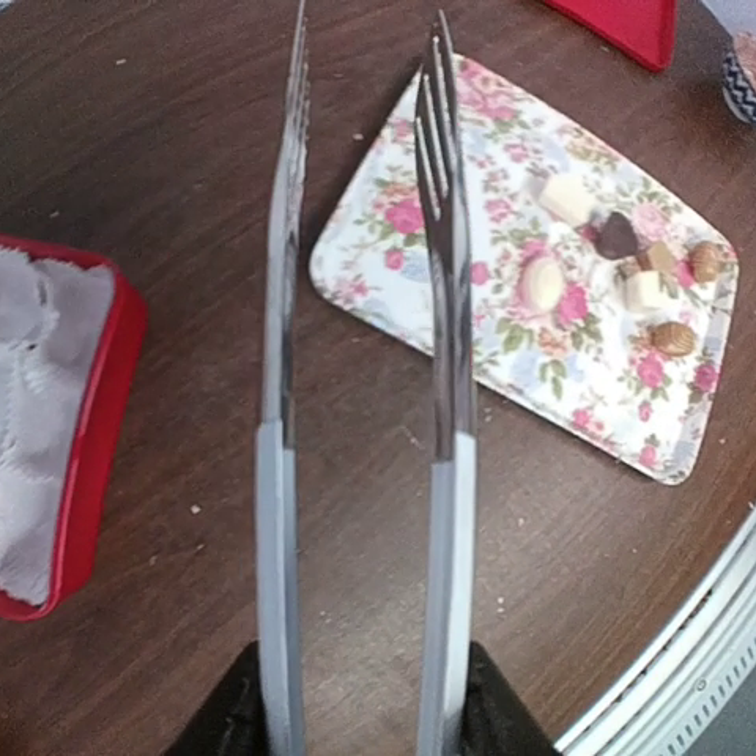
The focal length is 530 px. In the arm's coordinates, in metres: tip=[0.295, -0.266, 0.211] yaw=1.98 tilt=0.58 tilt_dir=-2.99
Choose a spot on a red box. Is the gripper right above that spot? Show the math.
Red box: at (100, 418)
Going straight down, the gripper lands at: (302, 536)
Gap right in the image ≈ -0.105 m
Gap up in the image ≈ 0.060 m
Image right, in the arm's axes = (cos(yaw), sin(yaw)) = (cos(1.98), sin(1.98)) = (-0.398, 0.917)
Image up, in the arm's axes = (-sin(yaw), cos(yaw)) = (-0.917, -0.398)
Move = gap right * image right + gap up * image up = -0.105 * (-0.398, 0.917) + 0.060 * (-0.917, -0.398) = (-0.013, -0.120) m
New position = tip + move = (0.295, -0.266) + (-0.013, -0.120) = (0.282, -0.386) m
Distance to move = sqrt((-0.013)^2 + (-0.120)^2) = 0.121 m
Lined up (within 0.02 m)? 0.121 >= 0.02, so no
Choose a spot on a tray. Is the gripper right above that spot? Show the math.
Tray: at (583, 366)
Going straight down, the gripper lands at: (302, 536)
Gap right in the image ≈ 0.181 m
Gap up in the image ≈ 0.103 m
Image right, in the arm's axes = (cos(yaw), sin(yaw)) = (cos(1.98), sin(1.98)) = (-0.398, 0.917)
Image up, in the arm's axes = (-sin(yaw), cos(yaw)) = (-0.917, -0.398)
Move = gap right * image right + gap up * image up = 0.181 * (-0.398, 0.917) + 0.103 * (-0.917, -0.398) = (-0.166, 0.125) m
New position = tip + move = (0.295, -0.266) + (-0.166, 0.125) = (0.129, -0.141) m
Distance to move = sqrt((-0.166)^2 + 0.125^2) = 0.208 m
Lined up (within 0.02 m)? 0.208 >= 0.02, so no
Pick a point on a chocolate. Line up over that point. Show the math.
Chocolate: at (618, 240)
Going straight down, the gripper lands at: (302, 536)
Gap right in the image ≈ 0.207 m
Gap up in the image ≈ 0.188 m
Image right, in the arm's axes = (cos(yaw), sin(yaw)) = (cos(1.98), sin(1.98)) = (-0.398, 0.917)
Image up, in the arm's axes = (-sin(yaw), cos(yaw)) = (-0.917, -0.398)
Move = gap right * image right + gap up * image up = 0.207 * (-0.398, 0.917) + 0.188 * (-0.917, -0.398) = (-0.255, 0.115) m
New position = tip + move = (0.295, -0.266) + (-0.255, 0.115) = (0.040, -0.151) m
Distance to move = sqrt((-0.255)^2 + 0.115^2) = 0.280 m
Lined up to begin with (within 0.02 m)? 0.280 >= 0.02, so no
